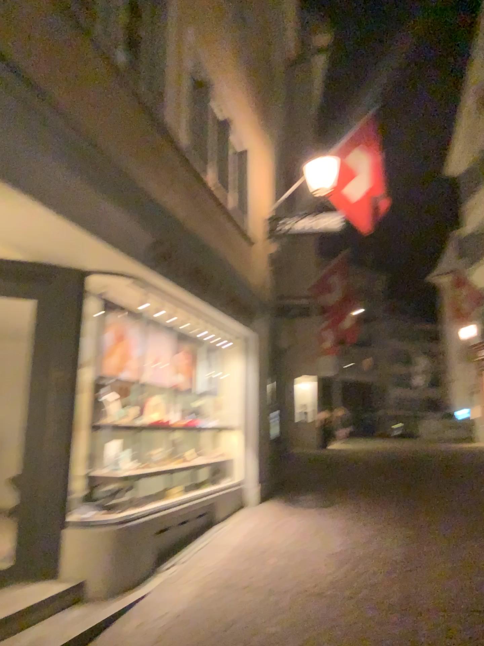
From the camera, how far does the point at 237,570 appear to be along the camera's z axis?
4570 mm

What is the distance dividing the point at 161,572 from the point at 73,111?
3699 mm

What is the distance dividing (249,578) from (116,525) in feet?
3.85

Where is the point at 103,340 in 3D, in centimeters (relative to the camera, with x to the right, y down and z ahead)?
(-125, 22, 487)

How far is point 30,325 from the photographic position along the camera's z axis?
4160mm

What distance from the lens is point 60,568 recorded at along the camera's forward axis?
387 centimetres

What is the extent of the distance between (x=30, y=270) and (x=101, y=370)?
3.66 ft

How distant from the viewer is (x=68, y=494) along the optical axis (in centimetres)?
405

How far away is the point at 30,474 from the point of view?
3.96 meters

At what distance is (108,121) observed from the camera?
4152 mm

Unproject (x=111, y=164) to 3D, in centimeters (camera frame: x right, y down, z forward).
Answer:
(-101, -118, 416)

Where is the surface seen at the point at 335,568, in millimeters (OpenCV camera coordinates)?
(812, 2166, 4633)

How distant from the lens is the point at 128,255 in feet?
14.2

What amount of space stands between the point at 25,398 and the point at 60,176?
1.70 m

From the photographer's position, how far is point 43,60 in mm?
3334

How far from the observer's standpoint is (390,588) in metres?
4.20
